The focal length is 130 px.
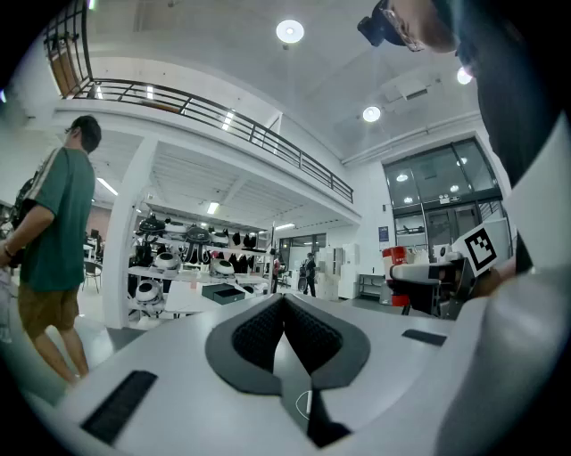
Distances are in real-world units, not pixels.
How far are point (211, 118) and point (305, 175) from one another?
203.1cm

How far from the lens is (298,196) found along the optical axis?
268.5 centimetres

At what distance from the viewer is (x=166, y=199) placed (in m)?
3.50

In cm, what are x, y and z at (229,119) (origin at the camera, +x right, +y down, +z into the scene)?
(-99.3, -203.6, 199.9)

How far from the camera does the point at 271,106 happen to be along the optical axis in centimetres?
307.8

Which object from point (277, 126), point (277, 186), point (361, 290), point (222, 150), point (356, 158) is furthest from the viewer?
point (356, 158)

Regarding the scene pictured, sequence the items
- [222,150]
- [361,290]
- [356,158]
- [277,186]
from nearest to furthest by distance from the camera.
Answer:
[222,150]
[277,186]
[361,290]
[356,158]

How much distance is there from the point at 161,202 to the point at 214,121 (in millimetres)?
1752

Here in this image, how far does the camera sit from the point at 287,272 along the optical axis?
6.01 meters

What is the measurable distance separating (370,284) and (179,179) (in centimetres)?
586.2

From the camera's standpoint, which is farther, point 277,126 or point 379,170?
point 379,170

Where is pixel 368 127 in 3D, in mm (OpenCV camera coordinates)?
(2656, -3179, 3210)

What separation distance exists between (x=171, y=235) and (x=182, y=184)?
2268mm

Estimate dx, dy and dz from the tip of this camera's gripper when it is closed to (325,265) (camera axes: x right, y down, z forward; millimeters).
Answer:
(1441, 1231, 4331)

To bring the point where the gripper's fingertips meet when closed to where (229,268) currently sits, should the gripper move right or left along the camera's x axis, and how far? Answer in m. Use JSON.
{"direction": "left", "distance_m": 0.752}

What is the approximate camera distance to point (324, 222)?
5052 millimetres

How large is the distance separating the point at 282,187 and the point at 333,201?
1531mm

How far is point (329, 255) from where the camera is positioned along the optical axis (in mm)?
4400

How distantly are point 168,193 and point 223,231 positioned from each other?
9.387 feet

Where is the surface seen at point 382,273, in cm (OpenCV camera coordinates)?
(289.4, 132.2, 330.7)

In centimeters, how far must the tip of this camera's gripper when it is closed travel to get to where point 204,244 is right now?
174.3

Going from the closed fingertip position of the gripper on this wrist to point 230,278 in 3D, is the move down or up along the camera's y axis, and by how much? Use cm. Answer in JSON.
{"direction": "down", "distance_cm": 63.6}

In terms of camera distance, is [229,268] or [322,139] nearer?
[229,268]

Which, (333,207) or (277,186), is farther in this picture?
(333,207)

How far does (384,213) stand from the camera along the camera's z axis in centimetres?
361.0

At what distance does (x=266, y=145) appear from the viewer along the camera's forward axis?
2.57 metres

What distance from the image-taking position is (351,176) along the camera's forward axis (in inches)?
182.69
